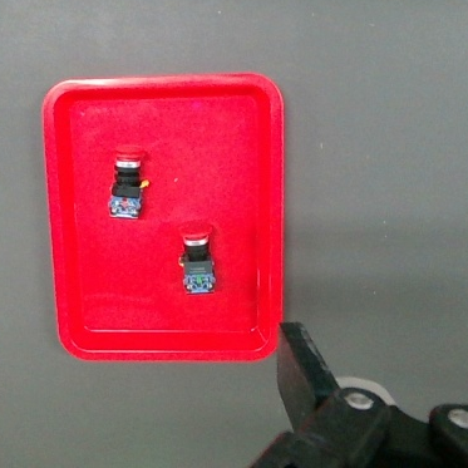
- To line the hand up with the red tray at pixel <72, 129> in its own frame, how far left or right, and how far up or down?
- 4.0 inches to the left, 3.0 inches up
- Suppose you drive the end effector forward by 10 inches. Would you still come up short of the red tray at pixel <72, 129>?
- yes
